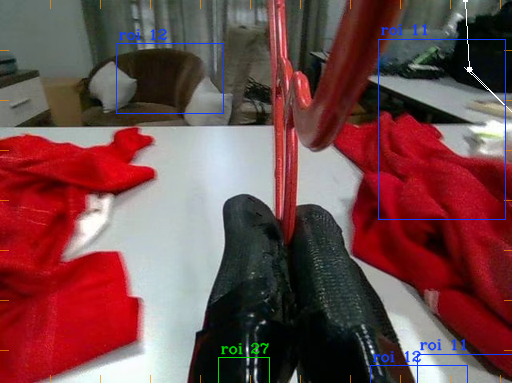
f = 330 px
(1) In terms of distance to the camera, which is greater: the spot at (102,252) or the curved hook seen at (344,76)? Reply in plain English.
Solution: Between the spot at (102,252) and the curved hook seen at (344,76), the object deeper in the scene is the spot at (102,252).
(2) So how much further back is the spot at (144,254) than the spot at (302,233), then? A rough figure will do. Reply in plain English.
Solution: Behind the spot at (302,233), at a greater camera distance, sits the spot at (144,254), by 25cm.
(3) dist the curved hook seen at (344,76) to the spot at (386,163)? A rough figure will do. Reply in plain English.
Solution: The distance from the curved hook seen at (344,76) to the spot at (386,163) is 43cm.
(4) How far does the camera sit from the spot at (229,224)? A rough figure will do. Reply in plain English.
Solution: Looking through the camera, the spot at (229,224) is about 8cm away.
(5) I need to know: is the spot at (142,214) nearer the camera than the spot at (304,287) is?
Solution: no
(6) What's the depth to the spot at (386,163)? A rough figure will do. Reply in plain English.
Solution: The camera sees the spot at (386,163) at a depth of 44cm.
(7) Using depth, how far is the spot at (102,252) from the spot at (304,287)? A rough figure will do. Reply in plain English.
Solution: The segment joining the spot at (102,252) and the spot at (304,287) has a length of 27cm.
